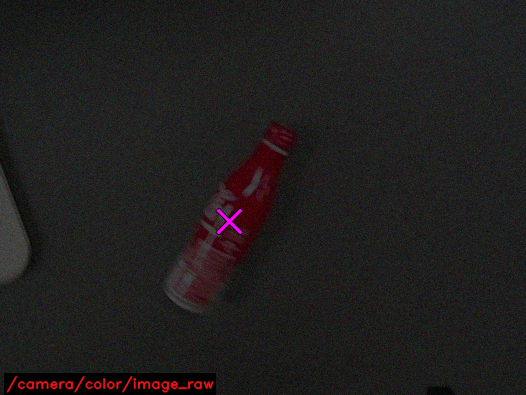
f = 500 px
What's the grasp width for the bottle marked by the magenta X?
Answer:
About 5.1 cm.
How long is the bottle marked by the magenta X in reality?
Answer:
About 18.8 cm.
